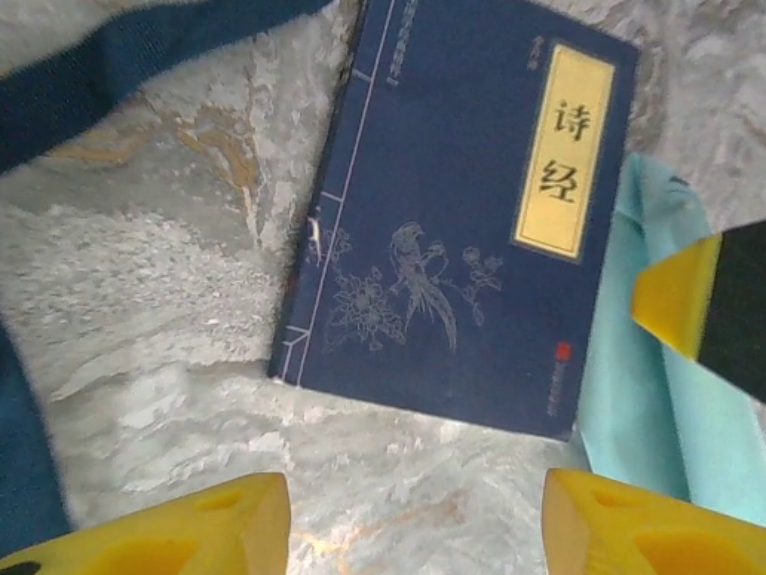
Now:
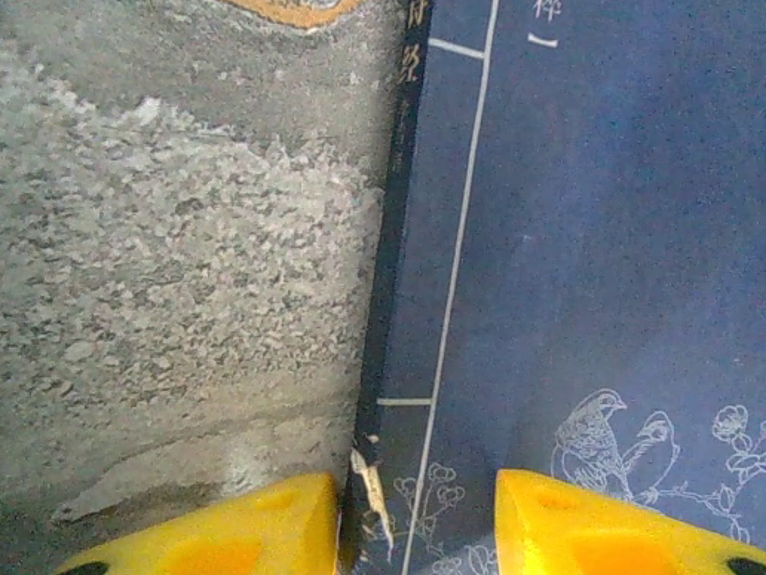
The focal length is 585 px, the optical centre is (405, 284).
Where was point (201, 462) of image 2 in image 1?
[117, 363]
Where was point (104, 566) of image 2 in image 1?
on the gripper
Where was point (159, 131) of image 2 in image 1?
[63, 217]
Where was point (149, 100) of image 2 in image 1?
[56, 205]
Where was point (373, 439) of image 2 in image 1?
moved
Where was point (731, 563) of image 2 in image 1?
on the gripper
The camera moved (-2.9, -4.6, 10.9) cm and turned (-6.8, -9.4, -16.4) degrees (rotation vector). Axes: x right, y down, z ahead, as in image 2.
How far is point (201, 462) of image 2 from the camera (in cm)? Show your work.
Same point in image 1: (117, 363)
Lens distortion: small
With the camera's turn undone = (117, 363) rotated by (6.8, 9.4, 16.4) degrees = (227, 225)
Parallax in y = 225 - 462 = -237 px
Pixels from centre = 225 - 284 = -59 px
Depth = (focal length × move down - pixels from centre × move ahead) / parallax = (585 × (-4.6) - (-59) × 10.9) / (-237) = (-2691 - (-643.1)) / (-237) = -2047.9 / (-237) = 8.6 cm
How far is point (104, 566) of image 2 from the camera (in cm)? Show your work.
Same point in image 1: it moves with the camera, so can't triangulate
Depth ≈ 6.3 cm
